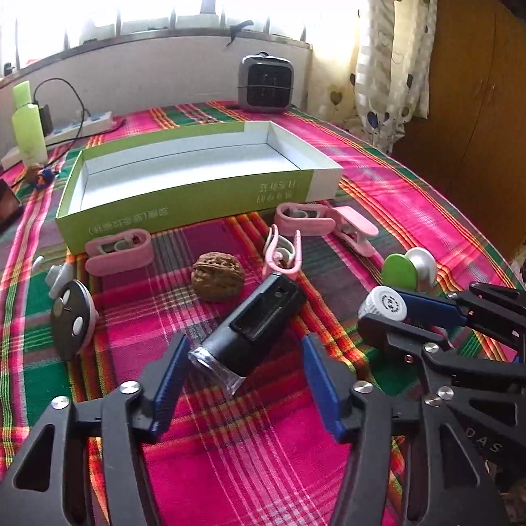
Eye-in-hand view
What's the walnut at x=217, y=272's width (cm)? A rough figure will do.
=> That'd be about 3 cm.
Please compute the straight-line distance between the walnut at x=217, y=272 and the small white ribbed bottle cap at x=383, y=300. In cm, please. A rough figure will do.
=> ~10 cm
Report the depth value at the small white ribbed bottle cap at x=383, y=300. In cm, please. A rough figure will do.
=> The depth is 13 cm.
